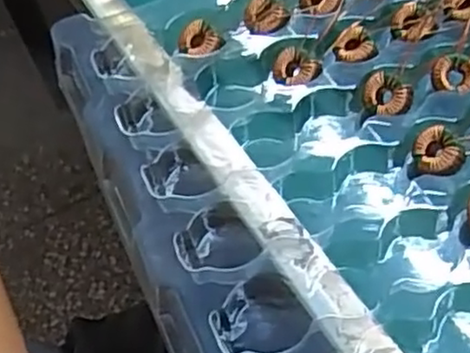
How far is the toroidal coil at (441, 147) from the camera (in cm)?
28.7
